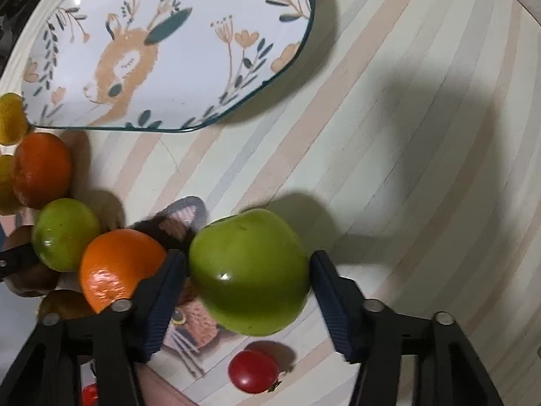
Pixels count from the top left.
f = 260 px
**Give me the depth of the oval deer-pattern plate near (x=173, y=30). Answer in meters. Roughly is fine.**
0.15 metres or so.

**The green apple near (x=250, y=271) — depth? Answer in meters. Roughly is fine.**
Around 0.09 metres.

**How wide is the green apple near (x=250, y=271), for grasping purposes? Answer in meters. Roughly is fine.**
0.05 metres wide.

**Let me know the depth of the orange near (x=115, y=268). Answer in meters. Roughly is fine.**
0.12 metres from the camera.

